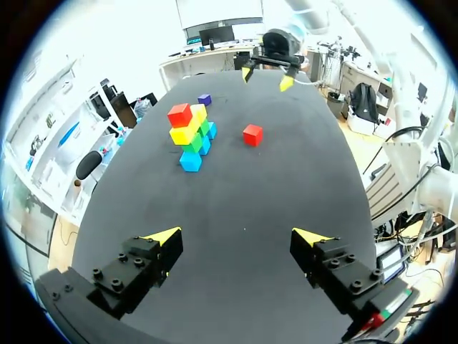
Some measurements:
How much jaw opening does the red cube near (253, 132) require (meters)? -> 0.039 meters
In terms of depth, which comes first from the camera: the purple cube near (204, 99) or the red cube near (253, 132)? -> the red cube
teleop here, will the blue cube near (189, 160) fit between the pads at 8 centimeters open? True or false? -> true
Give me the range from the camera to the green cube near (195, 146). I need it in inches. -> 10.6 inches
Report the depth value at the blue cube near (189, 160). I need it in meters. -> 0.271 meters
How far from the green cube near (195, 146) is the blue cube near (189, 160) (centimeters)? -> 2.8 centimeters
